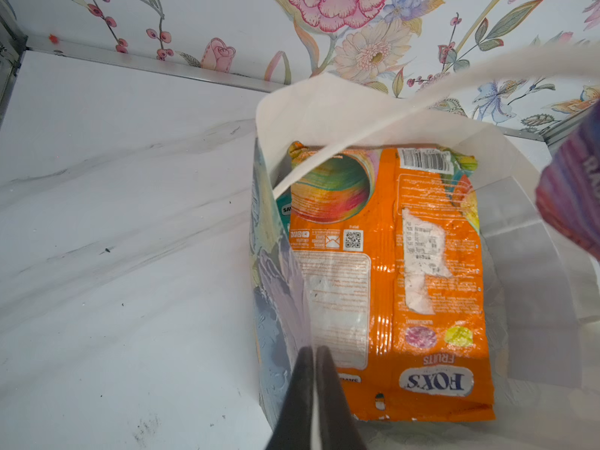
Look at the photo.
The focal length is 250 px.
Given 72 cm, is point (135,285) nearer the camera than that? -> yes
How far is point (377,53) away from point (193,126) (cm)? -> About 34.6 cm, straight-line.
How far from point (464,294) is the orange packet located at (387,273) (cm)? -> Approximately 4.9 cm.
